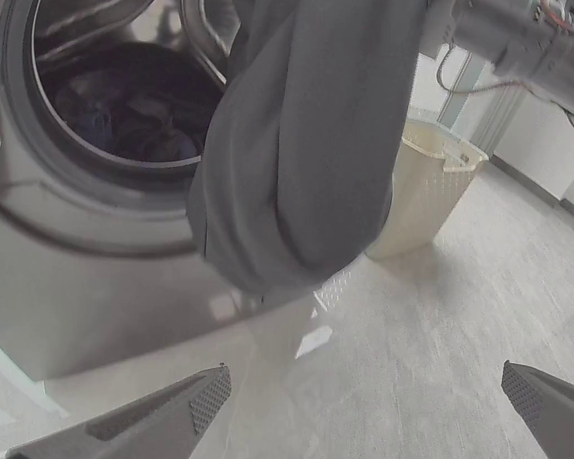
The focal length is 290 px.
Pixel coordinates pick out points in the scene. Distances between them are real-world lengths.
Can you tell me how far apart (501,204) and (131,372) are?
5.965ft

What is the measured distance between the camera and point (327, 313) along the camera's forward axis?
24.51 inches

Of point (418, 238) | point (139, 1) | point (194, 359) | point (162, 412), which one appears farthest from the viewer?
point (418, 238)

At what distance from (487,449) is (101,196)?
2.456ft

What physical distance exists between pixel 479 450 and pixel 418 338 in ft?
0.93

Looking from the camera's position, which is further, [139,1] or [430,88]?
[430,88]

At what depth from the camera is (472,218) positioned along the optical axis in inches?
44.67

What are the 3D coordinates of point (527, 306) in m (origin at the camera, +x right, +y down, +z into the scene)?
(0.792, 0.274, 0.739)

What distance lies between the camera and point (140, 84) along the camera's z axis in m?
0.41

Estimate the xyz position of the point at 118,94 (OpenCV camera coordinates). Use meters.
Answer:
(-0.256, -0.191, 0.389)

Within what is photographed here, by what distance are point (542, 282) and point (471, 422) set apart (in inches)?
31.52

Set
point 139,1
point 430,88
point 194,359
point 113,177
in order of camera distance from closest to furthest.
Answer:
point 113,177, point 139,1, point 194,359, point 430,88

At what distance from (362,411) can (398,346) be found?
7.17 inches

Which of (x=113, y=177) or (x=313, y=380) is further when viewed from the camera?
(x=313, y=380)

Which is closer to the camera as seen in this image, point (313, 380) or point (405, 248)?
point (313, 380)

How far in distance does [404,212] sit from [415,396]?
1.403ft

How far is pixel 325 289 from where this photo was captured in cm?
68.2

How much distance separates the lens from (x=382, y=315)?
646 millimetres

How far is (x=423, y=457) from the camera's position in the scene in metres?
0.40

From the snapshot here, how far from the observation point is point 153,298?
15.75 inches

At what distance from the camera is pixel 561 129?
4.694 ft

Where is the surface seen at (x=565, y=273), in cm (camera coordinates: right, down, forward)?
(129.2, 22.3, 95.4)

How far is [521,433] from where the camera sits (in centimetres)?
41.5
